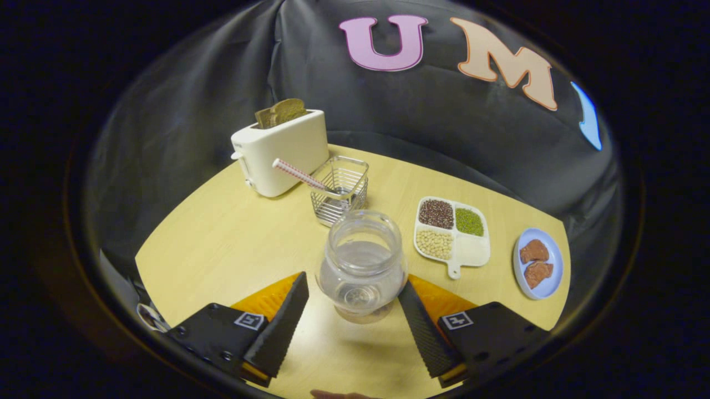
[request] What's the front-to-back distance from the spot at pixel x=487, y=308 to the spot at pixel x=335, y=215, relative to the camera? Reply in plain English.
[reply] The front-to-back separation from the spot at pixel x=487, y=308 back to the spot at pixel x=335, y=215 is 23.7cm.
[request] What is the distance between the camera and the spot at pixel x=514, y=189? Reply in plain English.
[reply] Along the camera's viewing axis, the spot at pixel x=514, y=189 is 44.2cm out.
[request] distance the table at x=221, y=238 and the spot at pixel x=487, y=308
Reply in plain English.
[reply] The segment joining the table at x=221, y=238 and the spot at pixel x=487, y=308 has a length of 40.9cm.
